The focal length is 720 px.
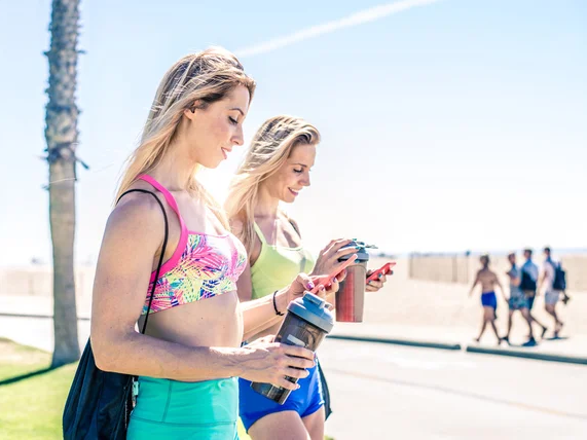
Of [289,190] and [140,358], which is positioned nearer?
[140,358]

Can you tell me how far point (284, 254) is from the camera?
11.7 feet

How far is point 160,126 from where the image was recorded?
2.15 m

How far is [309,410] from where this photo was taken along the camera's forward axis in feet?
10.9

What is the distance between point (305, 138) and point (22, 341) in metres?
11.9

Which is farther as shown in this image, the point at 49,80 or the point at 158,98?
the point at 49,80

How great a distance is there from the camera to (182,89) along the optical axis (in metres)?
2.15

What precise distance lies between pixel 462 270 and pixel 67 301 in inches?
1624

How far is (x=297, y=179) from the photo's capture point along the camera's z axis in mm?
3738

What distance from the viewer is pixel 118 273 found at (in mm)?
1854

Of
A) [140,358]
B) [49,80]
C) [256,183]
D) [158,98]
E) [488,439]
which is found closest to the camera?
[140,358]

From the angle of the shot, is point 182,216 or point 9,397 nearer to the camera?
point 182,216

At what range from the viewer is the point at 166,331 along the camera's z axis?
2.02 m

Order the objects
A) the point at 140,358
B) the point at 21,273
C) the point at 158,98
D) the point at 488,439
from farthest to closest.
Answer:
the point at 21,273 > the point at 488,439 > the point at 158,98 > the point at 140,358

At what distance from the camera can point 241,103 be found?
2214 millimetres

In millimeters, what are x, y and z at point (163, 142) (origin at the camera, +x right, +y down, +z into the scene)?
(-393, -235, 2189)

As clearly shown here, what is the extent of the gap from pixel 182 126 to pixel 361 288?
1270mm

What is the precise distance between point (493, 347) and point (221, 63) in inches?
436

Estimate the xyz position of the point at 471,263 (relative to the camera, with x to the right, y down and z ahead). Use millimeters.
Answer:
(15157, 3724, 61320)

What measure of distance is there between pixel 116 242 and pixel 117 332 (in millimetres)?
232

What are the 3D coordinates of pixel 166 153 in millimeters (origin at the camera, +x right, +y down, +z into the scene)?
(-389, -202, 2202)

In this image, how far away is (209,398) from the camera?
2.05 m

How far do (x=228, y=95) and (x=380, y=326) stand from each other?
15.6m
